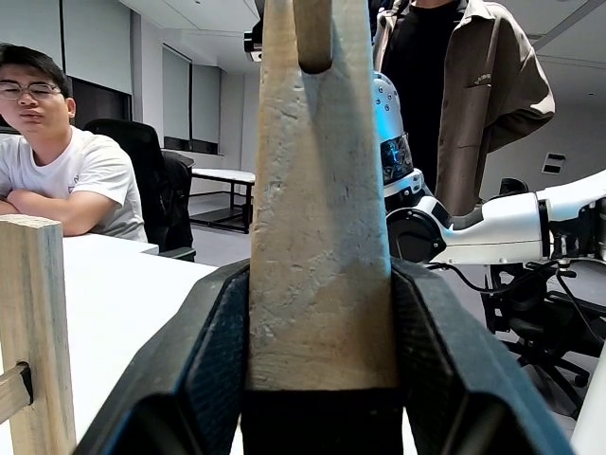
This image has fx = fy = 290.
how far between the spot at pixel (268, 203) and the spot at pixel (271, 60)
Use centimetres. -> ~4.5cm
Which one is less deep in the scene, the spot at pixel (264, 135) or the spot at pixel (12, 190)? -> The spot at pixel (264, 135)
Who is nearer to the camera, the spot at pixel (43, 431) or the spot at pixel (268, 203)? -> The spot at pixel (268, 203)
